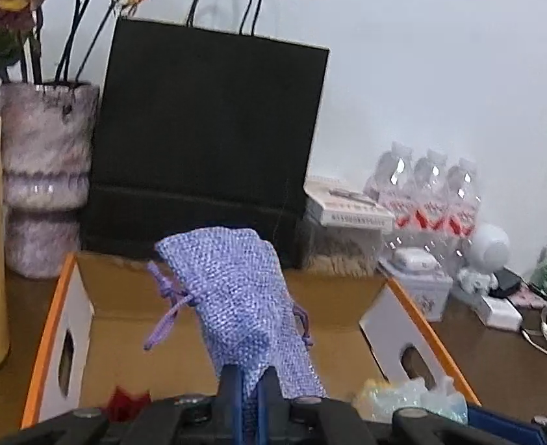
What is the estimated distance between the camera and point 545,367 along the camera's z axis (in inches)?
22.67

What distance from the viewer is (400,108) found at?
69.5 cm

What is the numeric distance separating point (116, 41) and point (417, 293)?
0.50m

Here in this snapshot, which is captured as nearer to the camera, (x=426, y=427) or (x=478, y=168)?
(x=426, y=427)

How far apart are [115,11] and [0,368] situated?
0.45 metres

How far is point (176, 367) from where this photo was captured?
41.1 centimetres

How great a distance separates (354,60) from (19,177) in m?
0.47

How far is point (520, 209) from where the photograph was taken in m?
0.79

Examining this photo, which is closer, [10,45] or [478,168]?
[10,45]

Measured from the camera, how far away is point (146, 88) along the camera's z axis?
523 millimetres

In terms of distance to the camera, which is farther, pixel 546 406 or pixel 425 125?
pixel 425 125

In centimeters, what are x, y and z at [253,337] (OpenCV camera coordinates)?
(-0.6, 3.5, 14.3)

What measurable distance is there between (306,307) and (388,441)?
1.343ft

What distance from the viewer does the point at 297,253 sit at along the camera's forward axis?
2.026ft

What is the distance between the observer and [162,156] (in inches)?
21.55

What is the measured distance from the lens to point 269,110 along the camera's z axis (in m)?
0.55

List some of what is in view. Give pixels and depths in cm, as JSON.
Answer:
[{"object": "lilac woven drawstring pouch", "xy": [241, 295], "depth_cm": 15.2}, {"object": "open cardboard box", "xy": [124, 334], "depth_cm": 43.5}, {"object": "black paper bag", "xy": [208, 145], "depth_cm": 55.3}]

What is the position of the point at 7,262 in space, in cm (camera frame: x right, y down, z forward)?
(-34.2, 4.6, 55.4)
